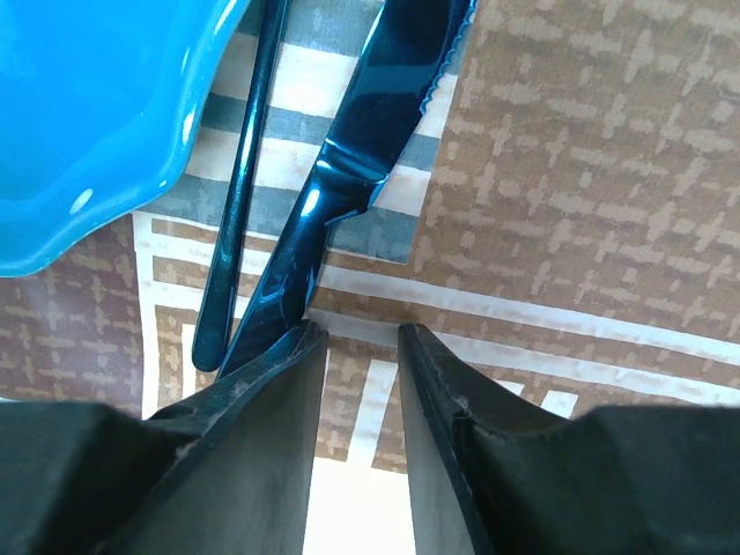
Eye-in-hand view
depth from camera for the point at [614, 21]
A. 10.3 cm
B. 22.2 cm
A
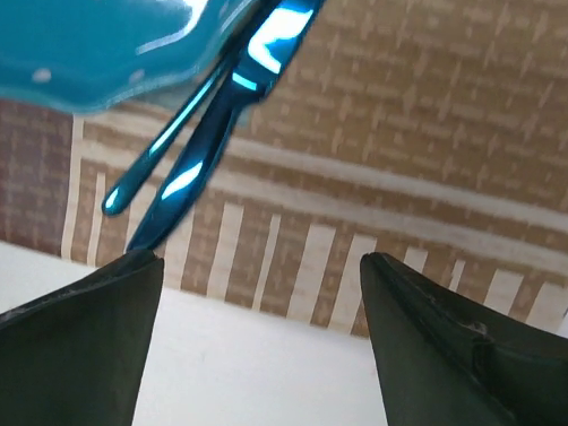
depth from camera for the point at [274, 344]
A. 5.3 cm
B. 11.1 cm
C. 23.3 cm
C
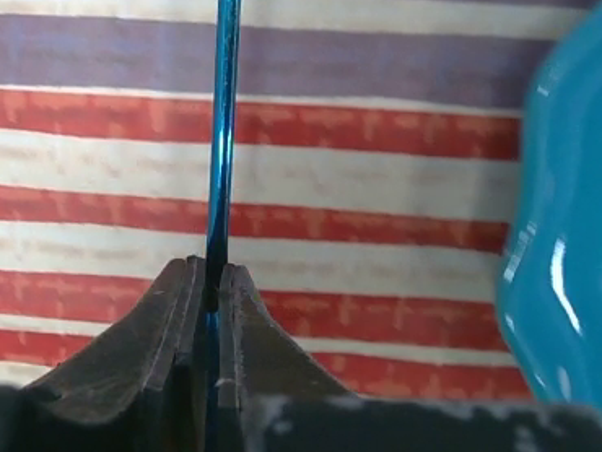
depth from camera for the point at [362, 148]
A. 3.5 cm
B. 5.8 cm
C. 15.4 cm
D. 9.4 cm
C
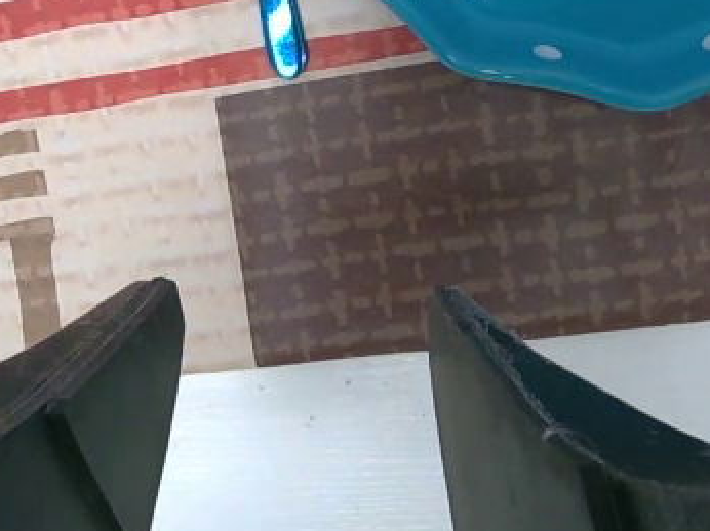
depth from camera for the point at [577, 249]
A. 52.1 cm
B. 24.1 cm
B
